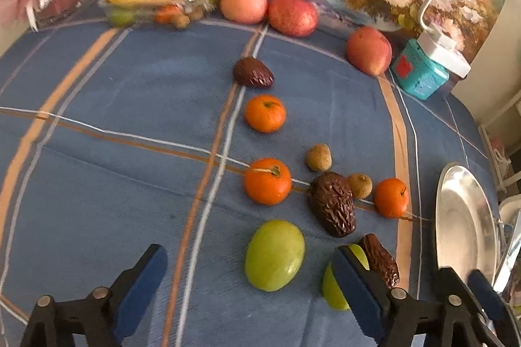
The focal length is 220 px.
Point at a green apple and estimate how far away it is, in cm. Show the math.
Position in the image: (275, 253)
Opposite edges: (247, 246), (300, 264)
Size in pixels = √((300 - 247)² + (264 - 246)²) = 56 px
True size ≈ 3.7 cm
Depth = focal length · true size / size in pixels = 220 · 3.7 / 56 = 14.5 cm
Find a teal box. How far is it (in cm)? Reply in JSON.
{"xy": [420, 76], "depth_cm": 24.8}
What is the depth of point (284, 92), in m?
0.225
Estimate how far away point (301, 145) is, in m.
0.204
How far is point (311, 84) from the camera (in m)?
0.237
